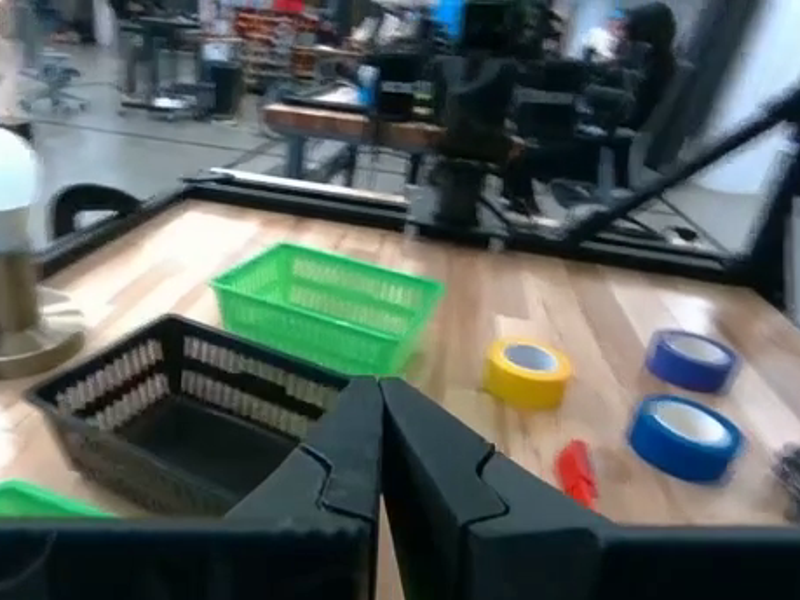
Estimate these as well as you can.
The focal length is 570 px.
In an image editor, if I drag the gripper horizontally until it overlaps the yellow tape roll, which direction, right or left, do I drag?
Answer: Right
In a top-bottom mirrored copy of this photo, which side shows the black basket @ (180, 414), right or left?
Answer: Left
